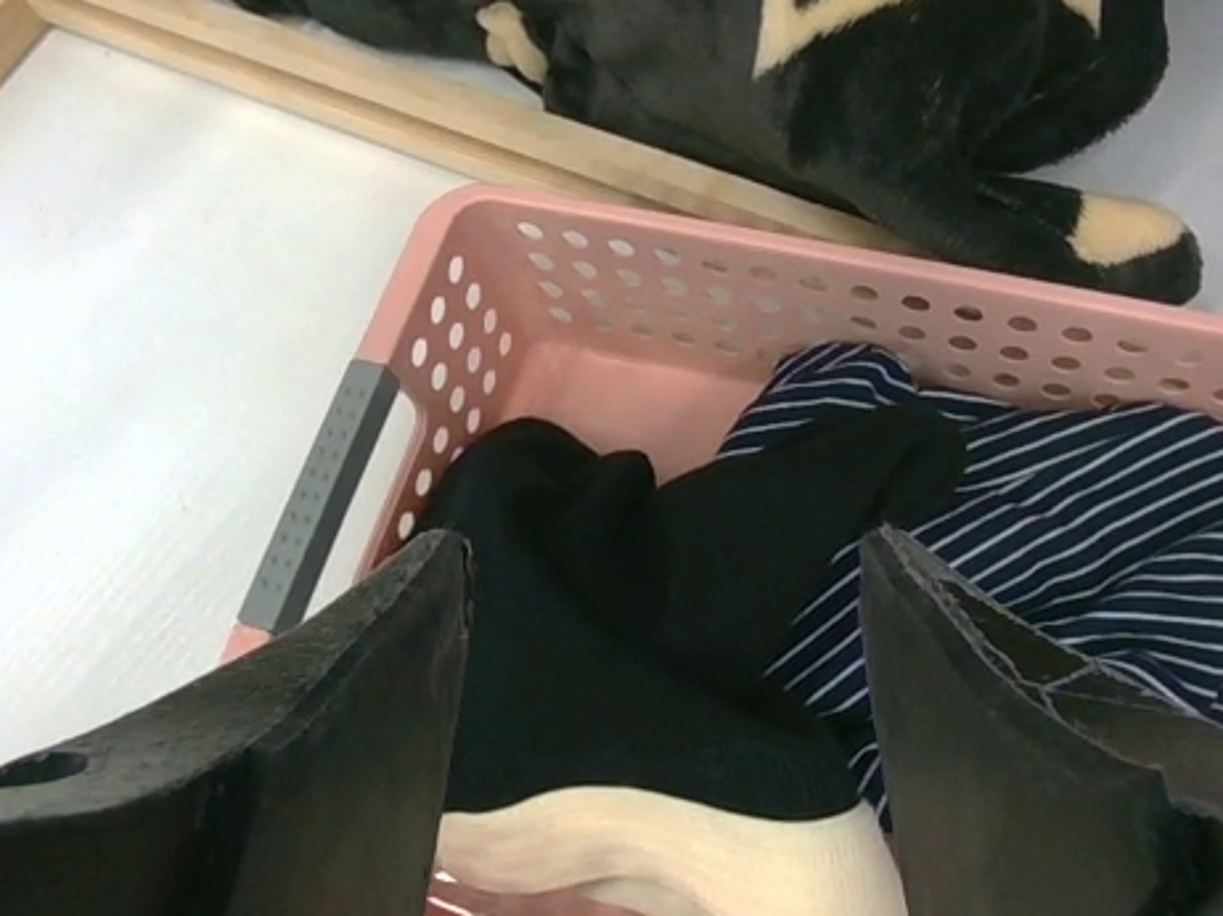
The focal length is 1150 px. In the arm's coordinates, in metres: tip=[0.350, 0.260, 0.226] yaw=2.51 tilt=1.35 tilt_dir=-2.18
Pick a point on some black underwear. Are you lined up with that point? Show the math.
Black underwear: at (588, 687)
Where the gripper would land if lowered straight down: (725, 738)
Error right in the picture ~ -0.032 m
Error up in the picture ~ 0.012 m
Picture right, in the arm's axes = (cos(yaw), sin(yaw)) = (cos(2.51), sin(2.51)) = (-0.807, 0.590)
Picture up, in the arm's axes = (-sin(yaw), cos(yaw)) = (-0.590, -0.807)
Move = error right * picture right + error up * picture up = -0.032 * (-0.807, 0.590) + 0.012 * (-0.590, -0.807) = (0.019, -0.029) m
New position = tip + move = (0.350, 0.260) + (0.019, -0.029) = (0.369, 0.231) m
Distance to move = sqrt(0.019**2 + (-0.029)**2) = 0.035 m
Lined up (within 0.02 m)? 0.035 >= 0.02, so no
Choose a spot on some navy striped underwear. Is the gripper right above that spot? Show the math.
Navy striped underwear: at (1118, 538)
Where the gripper would land if lowered straight down: (725, 738)
Error right in the picture ~ 0.108 m
Error up in the picture ~ 0.062 m
Picture right, in the arm's axes = (cos(yaw), sin(yaw)) = (cos(2.51), sin(2.51)) = (-0.807, 0.590)
Picture up, in the arm's axes = (-sin(yaw), cos(yaw)) = (-0.590, -0.807)
Move = error right * picture right + error up * picture up = 0.108 * (-0.807, 0.590) + 0.062 * (-0.590, -0.807) = (-0.124, 0.014) m
New position = tip + move = (0.350, 0.260) + (-0.124, 0.014) = (0.226, 0.274) m
Distance to move = sqrt((-0.124)**2 + 0.014**2) = 0.125 m
Lined up (within 0.02 m)? 0.125 >= 0.02, so no
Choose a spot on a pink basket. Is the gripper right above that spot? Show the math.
Pink basket: at (986, 297)
Where the gripper would land if lowered straight down: (725, 738)
Error right in the picture ~ 0.073 m
Error up in the picture ~ 0.118 m
Picture right, in the arm's axes = (cos(yaw), sin(yaw)) = (cos(2.51), sin(2.51)) = (-0.807, 0.590)
Picture up, in the arm's axes = (-sin(yaw), cos(yaw)) = (-0.590, -0.807)
Move = error right * picture right + error up * picture up = 0.073 * (-0.807, 0.590) + 0.118 * (-0.590, -0.807) = (-0.129, -0.052) m
New position = tip + move = (0.350, 0.260) + (-0.129, -0.052) = (0.221, 0.208) m
Distance to move = sqrt((-0.129)**2 + (-0.052)**2) = 0.139 m
Lined up (within 0.02 m)? 0.139 >= 0.02, so no
